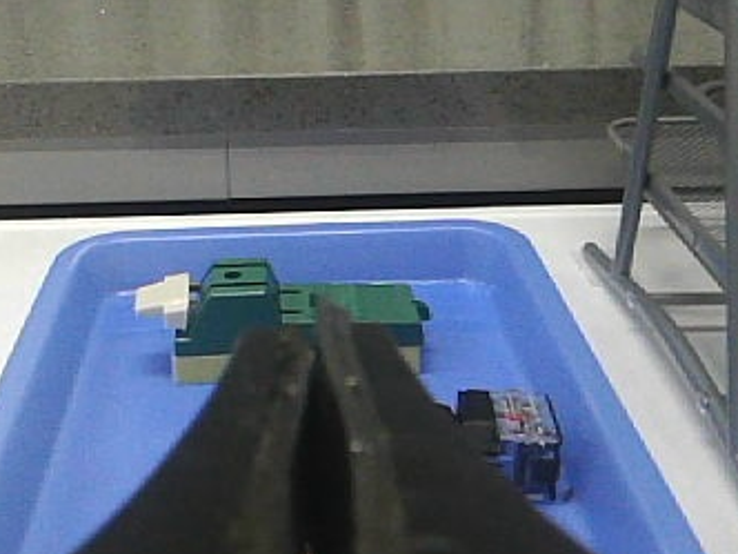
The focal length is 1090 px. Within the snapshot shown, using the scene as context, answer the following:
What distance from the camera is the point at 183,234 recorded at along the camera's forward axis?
61.9 centimetres

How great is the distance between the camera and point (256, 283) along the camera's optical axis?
0.520 m

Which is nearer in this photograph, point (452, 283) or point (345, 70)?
point (452, 283)

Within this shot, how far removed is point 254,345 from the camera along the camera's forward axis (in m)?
0.116

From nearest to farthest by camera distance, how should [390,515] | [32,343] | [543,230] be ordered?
[390,515], [32,343], [543,230]

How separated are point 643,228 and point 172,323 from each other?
0.317 m

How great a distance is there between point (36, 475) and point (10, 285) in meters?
0.202

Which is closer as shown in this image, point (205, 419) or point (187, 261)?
point (205, 419)

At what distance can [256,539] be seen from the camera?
79 mm

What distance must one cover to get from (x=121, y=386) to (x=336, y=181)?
0.254m

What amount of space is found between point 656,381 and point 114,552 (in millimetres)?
492

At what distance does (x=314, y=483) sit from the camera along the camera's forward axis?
0.369ft

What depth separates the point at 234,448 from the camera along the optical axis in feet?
0.304

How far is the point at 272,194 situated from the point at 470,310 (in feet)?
0.643

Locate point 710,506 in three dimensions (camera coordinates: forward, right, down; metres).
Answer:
(0.457, 0.135, 0.089)

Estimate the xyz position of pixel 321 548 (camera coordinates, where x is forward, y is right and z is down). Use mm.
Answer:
(114, -5, 27)

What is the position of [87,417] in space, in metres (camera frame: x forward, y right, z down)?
(0.505, -0.129, 0.064)

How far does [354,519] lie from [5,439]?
1.272 feet

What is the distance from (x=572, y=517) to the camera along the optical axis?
1.452 feet

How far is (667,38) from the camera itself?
0.524 meters

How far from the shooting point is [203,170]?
2.366ft

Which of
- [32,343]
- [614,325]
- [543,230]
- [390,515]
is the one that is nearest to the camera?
[390,515]

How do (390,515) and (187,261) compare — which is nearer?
(390,515)
